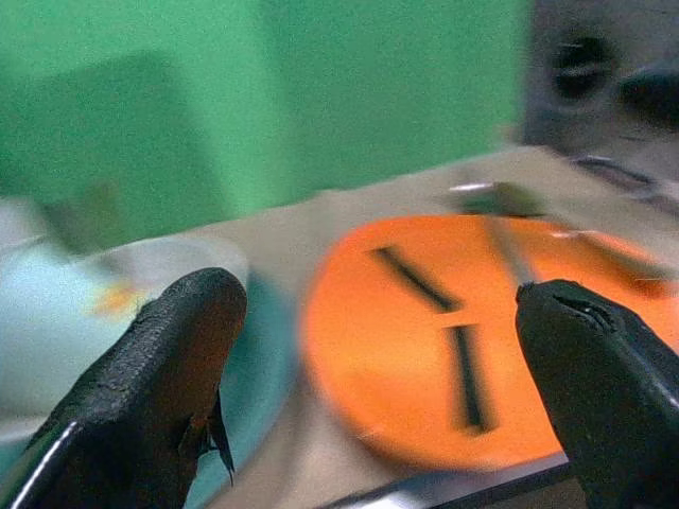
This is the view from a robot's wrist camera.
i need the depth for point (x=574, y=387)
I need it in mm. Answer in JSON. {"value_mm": 77}
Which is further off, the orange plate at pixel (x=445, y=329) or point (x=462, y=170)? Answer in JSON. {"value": "point (x=462, y=170)"}
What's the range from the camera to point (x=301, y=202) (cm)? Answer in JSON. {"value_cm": 47.4}
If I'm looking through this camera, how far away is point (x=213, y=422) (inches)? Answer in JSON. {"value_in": 3.4}
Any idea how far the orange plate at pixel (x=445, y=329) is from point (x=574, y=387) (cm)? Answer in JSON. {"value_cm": 20.4}
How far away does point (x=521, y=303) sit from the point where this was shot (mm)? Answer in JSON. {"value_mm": 99}
